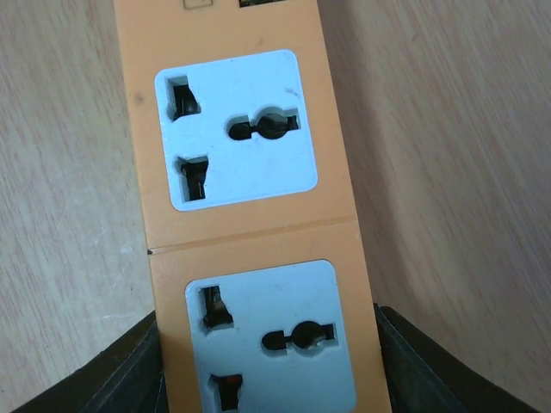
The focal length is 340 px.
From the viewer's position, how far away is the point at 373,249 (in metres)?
0.106

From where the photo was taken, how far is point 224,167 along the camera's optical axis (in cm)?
7.9

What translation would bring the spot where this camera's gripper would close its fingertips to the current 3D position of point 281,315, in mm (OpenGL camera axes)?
(1, 9, 20)

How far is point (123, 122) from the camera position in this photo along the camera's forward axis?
109mm

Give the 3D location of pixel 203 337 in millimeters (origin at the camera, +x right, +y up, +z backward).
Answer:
(-16, -30, -75)

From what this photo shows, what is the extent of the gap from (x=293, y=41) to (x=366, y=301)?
64mm

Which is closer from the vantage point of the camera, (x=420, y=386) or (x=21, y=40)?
(x=420, y=386)

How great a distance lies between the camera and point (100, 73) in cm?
11.1

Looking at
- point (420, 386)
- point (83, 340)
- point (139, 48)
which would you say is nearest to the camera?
point (420, 386)

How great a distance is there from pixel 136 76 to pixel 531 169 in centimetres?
12.1

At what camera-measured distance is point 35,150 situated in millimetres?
109

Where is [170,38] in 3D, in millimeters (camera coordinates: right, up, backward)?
(-25, 41, -83)

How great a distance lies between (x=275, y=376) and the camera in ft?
0.244

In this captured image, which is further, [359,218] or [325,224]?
[359,218]

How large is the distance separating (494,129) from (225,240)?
94mm

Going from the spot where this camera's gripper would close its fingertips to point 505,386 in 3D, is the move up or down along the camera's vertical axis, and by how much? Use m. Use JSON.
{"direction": "down", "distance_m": 0.022}

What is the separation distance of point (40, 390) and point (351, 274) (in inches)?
4.03

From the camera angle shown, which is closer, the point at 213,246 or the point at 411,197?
the point at 213,246

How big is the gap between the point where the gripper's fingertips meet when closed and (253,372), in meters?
0.022

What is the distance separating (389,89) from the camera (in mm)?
110

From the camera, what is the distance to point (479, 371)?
0.103 metres

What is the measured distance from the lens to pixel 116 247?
10.6cm

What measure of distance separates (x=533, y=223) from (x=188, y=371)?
0.364 feet

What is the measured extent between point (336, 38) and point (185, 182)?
0.072m

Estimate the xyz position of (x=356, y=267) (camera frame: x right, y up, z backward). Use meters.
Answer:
(0.019, -0.014, -0.077)

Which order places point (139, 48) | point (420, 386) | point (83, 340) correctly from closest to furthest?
1. point (420, 386)
2. point (139, 48)
3. point (83, 340)

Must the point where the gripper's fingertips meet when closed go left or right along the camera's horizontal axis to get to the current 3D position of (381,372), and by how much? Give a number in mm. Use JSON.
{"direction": "right", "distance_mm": 24}
